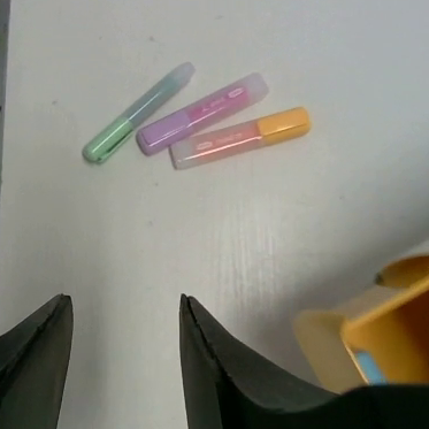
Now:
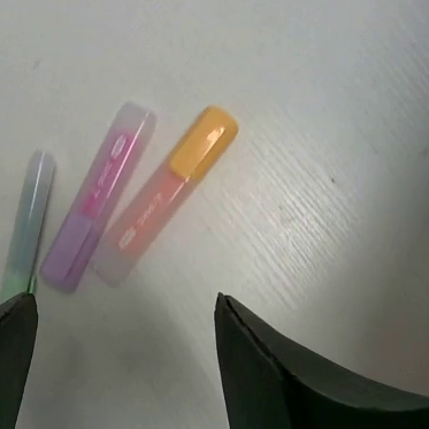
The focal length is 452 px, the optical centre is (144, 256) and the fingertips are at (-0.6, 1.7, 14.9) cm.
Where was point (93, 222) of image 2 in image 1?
[191, 124]
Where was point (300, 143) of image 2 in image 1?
[338, 164]
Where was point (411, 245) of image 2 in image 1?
[361, 264]
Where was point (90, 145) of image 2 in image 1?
[218, 82]
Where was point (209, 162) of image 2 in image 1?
[280, 137]
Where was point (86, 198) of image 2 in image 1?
[197, 108]
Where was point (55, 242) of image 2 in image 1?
[161, 120]
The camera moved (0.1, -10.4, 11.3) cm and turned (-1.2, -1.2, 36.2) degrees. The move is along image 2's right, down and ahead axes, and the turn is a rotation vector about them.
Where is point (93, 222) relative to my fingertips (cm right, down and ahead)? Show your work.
In image 1: (191, 124)
Lens distortion: small
Without the rotation = (191, 124) rotated by (1.2, 1.2, -36.2) degrees = (110, 109)
Shift in y = 109 - 222 = -113 px
Pixels from centre = 109 - 256 = -147 px
Depth = (focal length × move down - pixels from centre × move ahead) / shift = (452 × (-10.4) - (-147) × 11.3) / (-113) = (-4700.8 - (-1661.1)) / (-113) = -3039.7 / (-113) = 26.9 cm
Right of the camera = (x - centre x) × depth / focal length = (93 - 144) × 26.9 / 452 = -3.0 cm
Down from the camera = (y - centre y) × depth / focal length = (222 - 256) × 26.9 / 452 = -2.0 cm
Offset = (right, down, depth) - fingertips = (-3.0, -2.0, 26.9) - (-0.6, 1.7, 14.9) = (-2.4, -3.7, 12.0) cm
Between the fingers? no
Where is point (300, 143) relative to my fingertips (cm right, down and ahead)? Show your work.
In image 1: (338, 164)
Lens distortion: small
Without the rotation = (338, 164) rotated by (1.2, 1.2, -36.2) degrees = (254, 53)
Shift in y = 53 - 143 = -90 px
Pixels from centre = 53 - 256 = -203 px
Depth = (focal length × move down - pixels from centre × move ahead) / shift = (452 × (-10.4) - (-203) × 11.3) / (-90) = (-4700.8 - (-2293.9)) / (-90) = -2406.9 / (-90) = 26.7 cm
Right of the camera = (x - centre x) × depth / focal length = (300 - 144) × 26.7 / 452 = 9.2 cm
Down from the camera = (y - centre y) × depth / focal length = (143 - 256) × 26.7 / 452 = -6.7 cm
Offset = (right, down, depth) - fingertips = (9.2, -6.7, 26.7) - (-0.6, 1.7, 14.9) = (9.8, -8.4, 11.8) cm
Between the fingers? no
